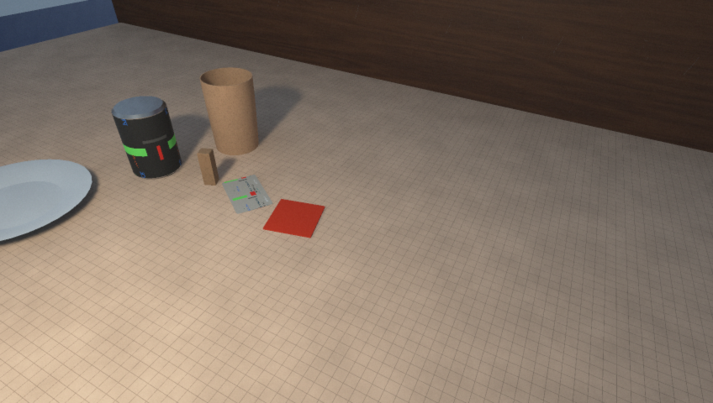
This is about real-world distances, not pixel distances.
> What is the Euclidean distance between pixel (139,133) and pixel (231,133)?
About 0.14 m
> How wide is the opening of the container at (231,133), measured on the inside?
About 0.08 m
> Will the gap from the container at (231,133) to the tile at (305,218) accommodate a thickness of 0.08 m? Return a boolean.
True
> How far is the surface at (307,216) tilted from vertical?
About 90 deg
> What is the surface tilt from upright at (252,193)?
About 90 deg
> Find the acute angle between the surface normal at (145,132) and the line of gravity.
About 90 deg
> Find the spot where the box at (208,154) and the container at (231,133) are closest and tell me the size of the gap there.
About 0.07 m
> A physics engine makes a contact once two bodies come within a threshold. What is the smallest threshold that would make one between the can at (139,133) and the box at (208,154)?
About 0.06 m
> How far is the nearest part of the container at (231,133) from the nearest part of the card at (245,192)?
About 0.07 m
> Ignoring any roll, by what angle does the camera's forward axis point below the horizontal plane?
About 38 deg
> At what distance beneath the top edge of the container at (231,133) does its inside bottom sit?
About 0.12 m
